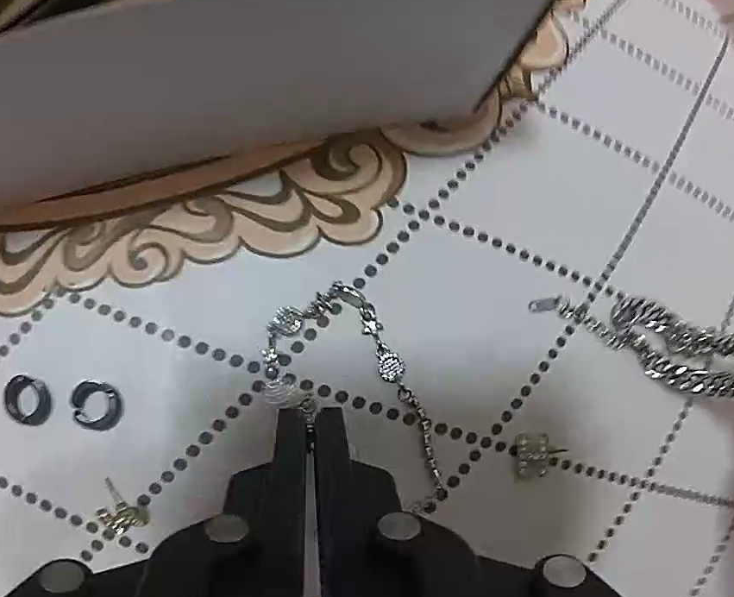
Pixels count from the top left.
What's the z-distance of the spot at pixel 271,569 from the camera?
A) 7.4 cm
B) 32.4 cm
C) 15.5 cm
A)
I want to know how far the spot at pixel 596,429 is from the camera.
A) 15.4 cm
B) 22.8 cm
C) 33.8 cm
A)
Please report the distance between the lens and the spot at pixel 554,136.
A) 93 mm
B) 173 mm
B)
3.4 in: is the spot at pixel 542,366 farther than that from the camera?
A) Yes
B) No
A)
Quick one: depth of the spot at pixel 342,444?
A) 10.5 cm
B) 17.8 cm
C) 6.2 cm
A)
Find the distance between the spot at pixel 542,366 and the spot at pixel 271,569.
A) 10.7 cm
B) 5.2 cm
A)
